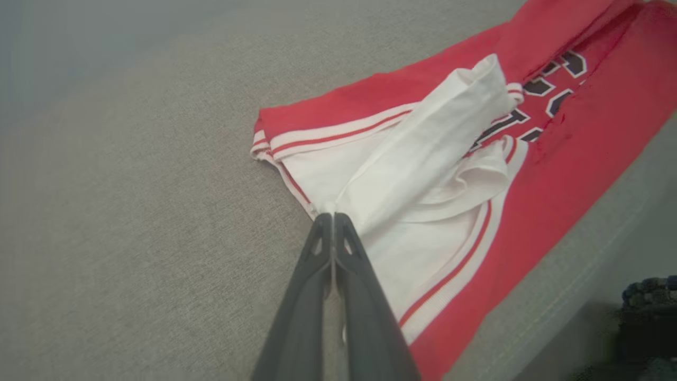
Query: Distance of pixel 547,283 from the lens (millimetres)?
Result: 146 mm.
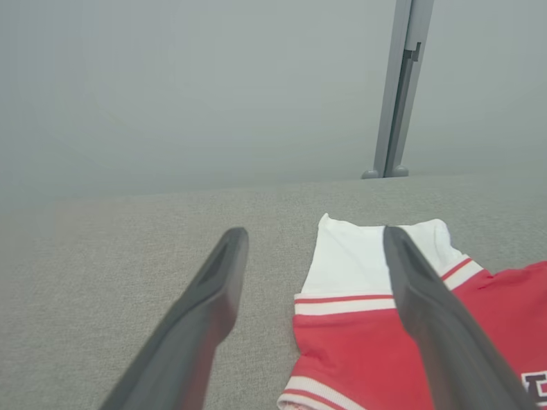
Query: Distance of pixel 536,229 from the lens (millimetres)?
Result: 313 mm.
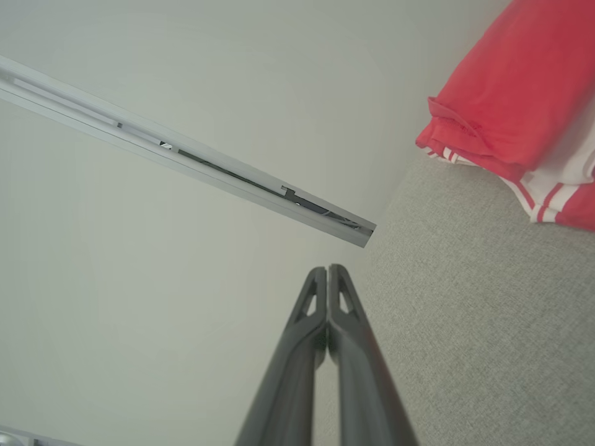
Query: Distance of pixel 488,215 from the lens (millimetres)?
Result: 229 mm.
